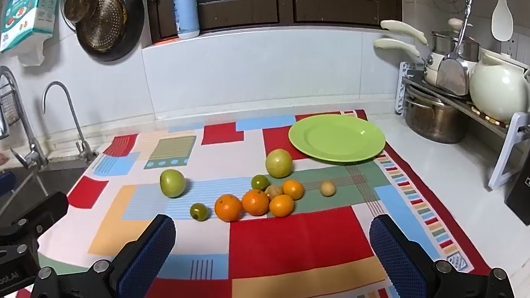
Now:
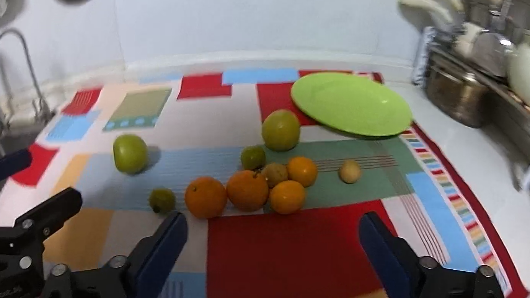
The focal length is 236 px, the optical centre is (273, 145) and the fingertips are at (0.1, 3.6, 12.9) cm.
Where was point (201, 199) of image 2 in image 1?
[225, 209]
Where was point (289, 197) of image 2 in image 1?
[282, 205]
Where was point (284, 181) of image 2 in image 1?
[278, 195]
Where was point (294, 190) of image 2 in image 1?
[285, 200]
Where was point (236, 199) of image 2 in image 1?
[247, 208]
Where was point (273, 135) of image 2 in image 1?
[272, 167]
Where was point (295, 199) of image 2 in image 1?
[286, 206]
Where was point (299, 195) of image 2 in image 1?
[289, 204]
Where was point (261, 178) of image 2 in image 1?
[264, 194]
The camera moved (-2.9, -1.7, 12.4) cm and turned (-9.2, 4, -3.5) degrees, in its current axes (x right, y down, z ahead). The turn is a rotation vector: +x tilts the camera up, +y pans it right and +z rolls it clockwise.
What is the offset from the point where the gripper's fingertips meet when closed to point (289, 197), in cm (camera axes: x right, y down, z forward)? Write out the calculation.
In image 1: (282, 205)
Lens distortion: small
Without the rotation = (282, 205) rotated by (9.2, -4, 3.5) degrees = (263, 166)
Parallax in y = 166 − 197 = -31 px
Pixels from centre = 166 − 145 = 21 px
Depth = (focal length × move down − pixels from centre × move ahead) / parallax = (236 × (-1.7) − 21 × 12.4) / (-31) = (-401.2 − 260.4) / (-31) = -661.6 / (-31) = 21.3 cm
Right of the camera ≈ 1.5 cm
Down from the camera ≈ 4.9 cm
Offset = (right, down, depth) − fingertips = (1.5, 4.9, 21.3) − (0.1, 3.6, 12.9) = (1.4, 1.3, 8.4) cm
Would the fingertips close on that exact spot? no
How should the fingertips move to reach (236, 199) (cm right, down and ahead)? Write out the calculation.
In image 1: (247, 208)
Lens distortion: small
Without the rotation = (247, 208) rotated by (9.2, -4, 3.5) degrees = (229, 167)
Parallax in y = 167 − 199 = -32 px
Pixels from centre = 167 − 145 = 22 px
Depth = (focal length × move down − pixels from centre × move ahead) / parallax = (236 × (-1.7) − 22 × 12.4) / (-32) = (-401.2 − 272.8) / (-32) = -674 / (-32) = 21.1 cm
Right of the camera ≈ -3.4 cm
Down from the camera ≈ 5.0 cm
Offset = (right, down, depth) − fingertips = (-3.4, 5.0, 21.1) − (0.1, 3.6, 12.9) = (-3.5, 1.4, 8.2) cm
Would the fingertips close on that exact spot? no
